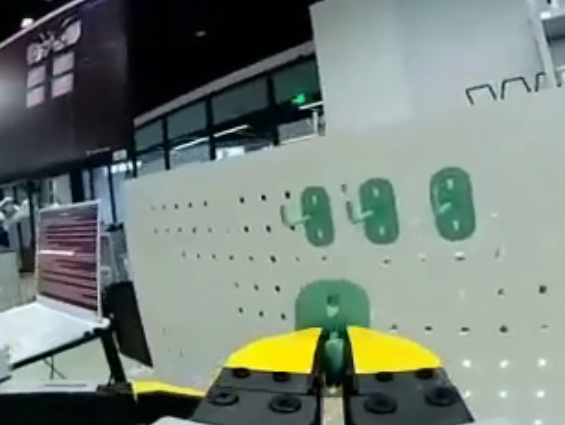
Find the depth of the dark wall screen at (x=50, y=81).
A. 0.66 m
B. 1.51 m
C. 1.00 m

A

Seen from the camera, which is farther off, the spot at pixel (x=385, y=240) or the spot at pixel (x=438, y=0)?
A. the spot at pixel (x=385, y=240)
B. the spot at pixel (x=438, y=0)

B

What depth would a depth sensor at the camera report for the spot at pixel (x=494, y=83)?
A. 2.25 m
B. 1.06 m

A

What distance separates the spot at pixel (x=116, y=302) from the camera?
A. 10.25 m
B. 5.13 m
C. 2.56 m
D. 20.50 m

C

Find the depth of the spot at pixel (x=328, y=35).
A. 2.83 m
B. 4.22 m

A

